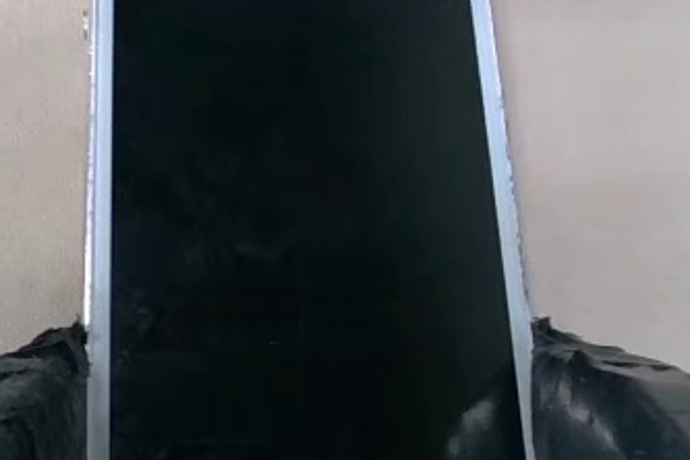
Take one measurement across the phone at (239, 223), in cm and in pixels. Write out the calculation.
Actual span ≈ 5.6 cm
Endpoints: (88, 223), (516, 223)
Span in the image = 516 - 88 = 428 px
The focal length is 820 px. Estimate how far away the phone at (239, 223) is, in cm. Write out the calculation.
Depth = focal length * actual span / span in the image = 820 * 5.6 / 428 = 10.7 cm
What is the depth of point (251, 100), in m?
0.110
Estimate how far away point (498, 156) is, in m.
0.108
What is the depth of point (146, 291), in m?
0.103
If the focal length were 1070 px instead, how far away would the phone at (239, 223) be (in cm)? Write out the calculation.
Depth = focal length * actual span / span in the image = 1070 * 5.6 / 428 = 14.0 cm
